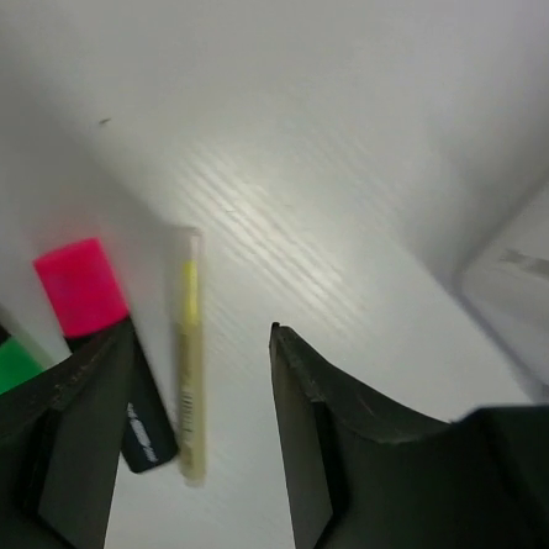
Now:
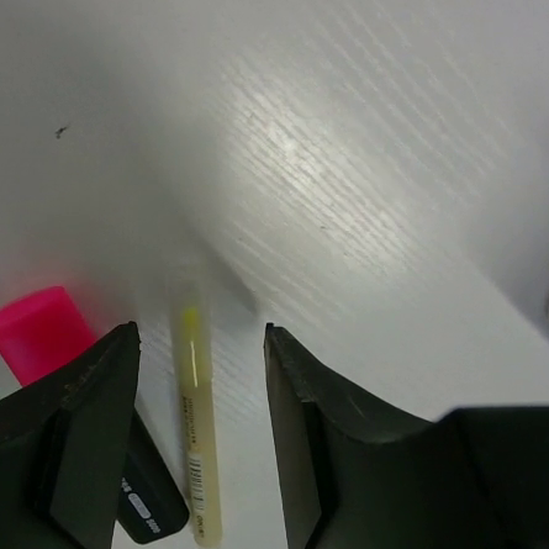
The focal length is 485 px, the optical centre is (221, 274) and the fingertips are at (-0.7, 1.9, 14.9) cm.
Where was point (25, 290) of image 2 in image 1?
[66, 240]
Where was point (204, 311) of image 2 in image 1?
[201, 266]
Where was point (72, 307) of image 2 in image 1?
[103, 254]
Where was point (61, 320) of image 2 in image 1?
[96, 259]
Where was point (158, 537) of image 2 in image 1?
[153, 466]
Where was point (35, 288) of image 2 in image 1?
[74, 238]
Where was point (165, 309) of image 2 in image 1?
[173, 259]
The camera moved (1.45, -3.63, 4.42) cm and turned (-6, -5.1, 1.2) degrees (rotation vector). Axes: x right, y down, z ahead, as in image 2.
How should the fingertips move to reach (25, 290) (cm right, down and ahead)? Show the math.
In image 1: (66, 240)
Lens distortion: small
Without the rotation = (66, 240) rotated by (6, 5.1, -1.2) degrees = (110, 193)
Disparity in y = 193 - 290 = -97 px
Pixels from centre = 193 - 274 = -81 px
Depth = (focal length × move down - pixels from centre × move ahead) / disparity = (485 × (-3.63) - (-81) × 4.42) / (-97) = (-1760.55 - (-358.02)) / (-97) = -1402.53 / (-97) = 14.5 cm
Right of the camera = (x - centre x) × depth / focal length = (25 - 221) × 14.5 / 485 = -5.9 cm
Down from the camera = (y - centre y) × depth / focal length = (290 - 274) × 14.5 / 485 = 0.5 cm
Offset = (right, down, depth) - fingertips = (-5.9, 0.5, 14.5) - (-0.7, 1.9, 14.9) = (-5.2, -1.4, -0.4) cm
Between the fingers? no
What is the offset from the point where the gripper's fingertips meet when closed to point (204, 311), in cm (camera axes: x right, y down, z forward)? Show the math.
In image 1: (201, 266)
Lens distortion: small
Without the rotation = (201, 266) rotated by (6, 5.1, -1.2) degrees = (244, 215)
Disparity in y = 215 - 311 = -96 px
Pixels from centre = 215 - 274 = -59 px
Depth = (focal length × move down - pixels from centre × move ahead) / disparity = (485 × (-3.63) - (-59) × 4.42) / (-96) = (-1760.55 - (-260.78)) / (-96) = -1499.77 / (-96) = 15.6 cm
Right of the camera = (x - centre x) × depth / focal length = (204 - 221) × 15.6 / 485 = -0.5 cm
Down from the camera = (y - centre y) × depth / focal length = (311 - 274) × 15.6 / 485 = 1.2 cm
Offset = (right, down, depth) - fingertips = (-0.5, 1.2, 15.6) - (-0.7, 1.9, 14.9) = (0.2, -0.7, 0.7) cm
Between the fingers? maybe
